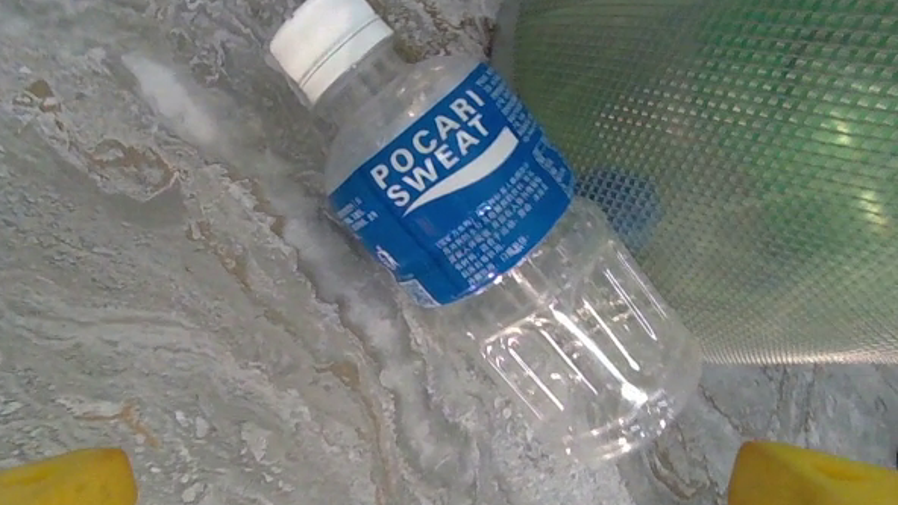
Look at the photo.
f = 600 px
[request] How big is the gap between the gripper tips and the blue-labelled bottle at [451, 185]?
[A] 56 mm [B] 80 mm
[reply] B
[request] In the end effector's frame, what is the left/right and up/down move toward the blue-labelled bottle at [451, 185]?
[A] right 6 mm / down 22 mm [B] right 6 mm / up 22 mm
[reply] B
